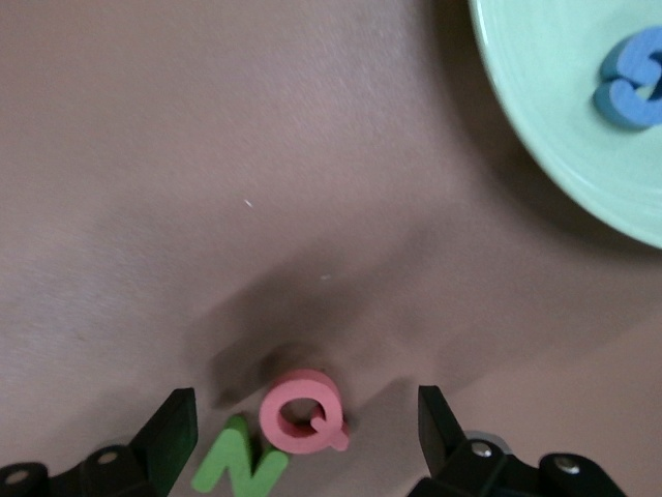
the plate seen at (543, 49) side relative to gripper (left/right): Right.
